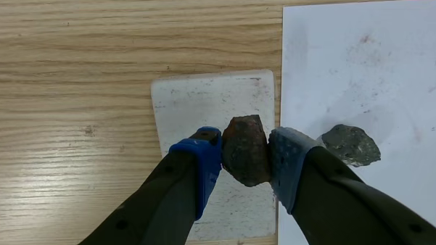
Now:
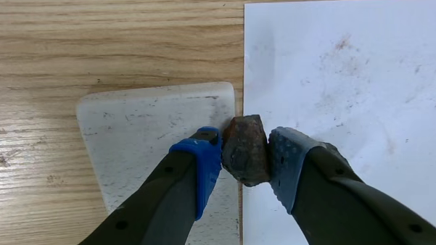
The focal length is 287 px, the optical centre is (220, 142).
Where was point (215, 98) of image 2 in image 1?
[258, 80]
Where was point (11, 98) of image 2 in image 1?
[103, 80]
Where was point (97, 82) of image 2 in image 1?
[167, 69]
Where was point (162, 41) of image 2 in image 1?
[218, 37]
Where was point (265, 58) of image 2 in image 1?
[299, 50]
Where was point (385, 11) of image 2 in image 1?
[403, 10]
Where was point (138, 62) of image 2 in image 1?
[199, 53]
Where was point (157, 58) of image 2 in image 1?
[213, 50]
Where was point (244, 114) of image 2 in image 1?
[282, 98]
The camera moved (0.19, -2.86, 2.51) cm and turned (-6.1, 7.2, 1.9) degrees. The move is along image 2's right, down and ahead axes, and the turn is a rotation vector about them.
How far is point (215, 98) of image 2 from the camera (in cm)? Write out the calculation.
In image 1: (258, 80)
Lens distortion: small
Without the rotation = (258, 80) rotated by (6.1, -7.2, -1.9) degrees = (220, 47)
Shift in y = 47 − 98 = -51 px
Pixels from centre = 47 − 142 = -95 px
Depth = (focal length × move down − pixels from centre × move ahead) ÷ shift = (287 × (-2.86) − (-95) × 2.51) ÷ (-51) = (-820.82 − (-238.45)) ÷ (-51) = -582.37 ÷ (-51) = 11.4 cm
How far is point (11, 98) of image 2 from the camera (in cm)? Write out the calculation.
In image 1: (103, 80)
Lens distortion: small
Without the rotation = (103, 80) rotated by (6.1, -7.2, -1.9) degrees = (51, 47)
Shift in y = 47 − 98 = -51 px
Pixels from centre = 47 − 142 = -95 px
Depth = (focal length × move down − pixels from centre × move ahead) ÷ shift = (287 × (-2.86) − (-95) × 2.51) ÷ (-51) = (-820.82 − (-238.45)) ÷ (-51) = -582.37 ÷ (-51) = 11.4 cm
